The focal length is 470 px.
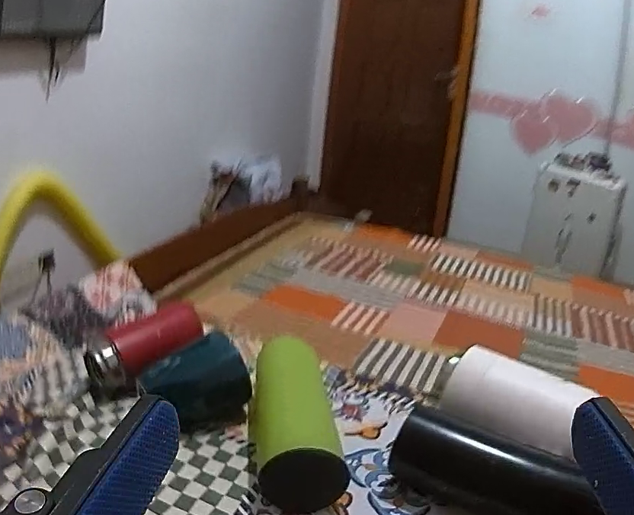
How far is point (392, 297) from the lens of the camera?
1092mm

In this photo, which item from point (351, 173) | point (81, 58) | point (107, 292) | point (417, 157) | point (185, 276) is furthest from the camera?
point (351, 173)

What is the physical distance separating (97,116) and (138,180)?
341mm

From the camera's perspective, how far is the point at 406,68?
269.8 cm

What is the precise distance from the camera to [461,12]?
2434mm

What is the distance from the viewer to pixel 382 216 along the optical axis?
3.042 metres

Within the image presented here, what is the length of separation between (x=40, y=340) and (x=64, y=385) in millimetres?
198

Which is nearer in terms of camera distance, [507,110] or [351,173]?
[507,110]

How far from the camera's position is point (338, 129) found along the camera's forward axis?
301.3cm

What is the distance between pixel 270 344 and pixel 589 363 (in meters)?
0.748

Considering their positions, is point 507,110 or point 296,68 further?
point 296,68

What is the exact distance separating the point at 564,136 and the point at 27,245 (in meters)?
2.204

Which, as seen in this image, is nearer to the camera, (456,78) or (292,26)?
(456,78)

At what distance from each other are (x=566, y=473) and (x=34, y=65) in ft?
5.002

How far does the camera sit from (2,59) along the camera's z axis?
3.356 feet

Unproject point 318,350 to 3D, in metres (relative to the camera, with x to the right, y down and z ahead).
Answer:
(0.001, 0.172, 0.863)

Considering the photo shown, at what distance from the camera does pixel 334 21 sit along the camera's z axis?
110.08 inches

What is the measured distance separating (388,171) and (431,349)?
2.194 meters

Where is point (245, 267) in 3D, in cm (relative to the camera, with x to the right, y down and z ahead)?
(-18.4, 2.4, 121.0)

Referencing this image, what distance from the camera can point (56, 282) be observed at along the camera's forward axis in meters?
1.426

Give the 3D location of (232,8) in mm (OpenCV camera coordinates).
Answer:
(-420, -1156, 1963)

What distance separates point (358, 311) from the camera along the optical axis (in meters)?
1.018

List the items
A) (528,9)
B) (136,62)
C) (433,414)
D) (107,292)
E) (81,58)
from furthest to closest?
(528,9) > (136,62) > (81,58) > (107,292) > (433,414)
